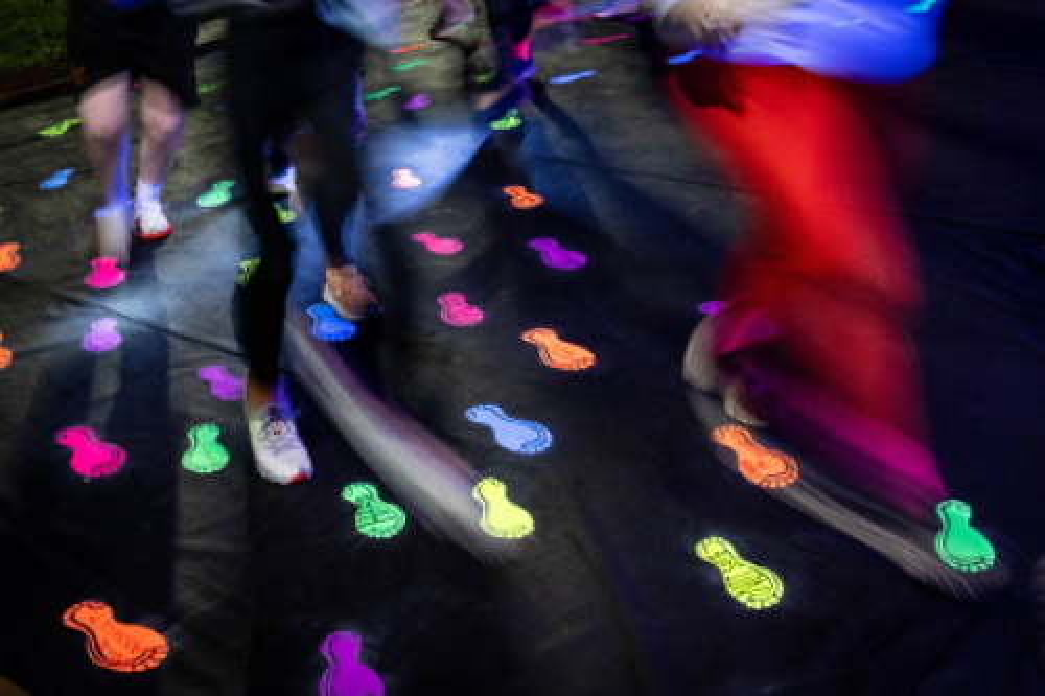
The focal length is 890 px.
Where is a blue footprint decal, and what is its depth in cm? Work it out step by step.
Position in the image: (513, 429)
Opposite edges: (467, 410), (550, 446)
Apparent size = √((550 − 467)² + (446 − 410)²) = 90 px
True size ≈ 20.2 cm
Depth = focal length × true size ÷ apparent size = 890 × 20.2 ÷ 90 = 199.8 cm
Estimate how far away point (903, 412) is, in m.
1.964
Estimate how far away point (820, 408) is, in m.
1.992
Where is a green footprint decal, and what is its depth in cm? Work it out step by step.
Position in the image: (742, 575)
Opposite edges: (701, 542), (776, 602)
Apparent size = √((776 − 701)² + (602 − 542)²) = 96 px
True size ≈ 17.7 cm
Depth = focal length × true size ÷ apparent size = 890 × 17.7 ÷ 96 = 164.1 cm
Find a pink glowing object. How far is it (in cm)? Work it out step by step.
Position in the image: (90, 452)
Opposite edges: (59, 433), (115, 469)
Apparent size = √((115 − 59)² + (469 − 433)²) = 67 px
True size ≈ 14.6 cm
Depth = focal length × true size ÷ apparent size = 890 × 14.6 ÷ 67 = 193.9 cm
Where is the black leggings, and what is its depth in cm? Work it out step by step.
Position in the image: (258, 111)
Opposite edges: (270, 383), (299, 15)
Apparent size = √((299 − 270)² + (383 − 15)²) = 369 px
True size ≈ 71.4 cm
Depth = focal length × true size ÷ apparent size = 890 × 71.4 ÷ 369 = 172.2 cm
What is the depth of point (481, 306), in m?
2.437
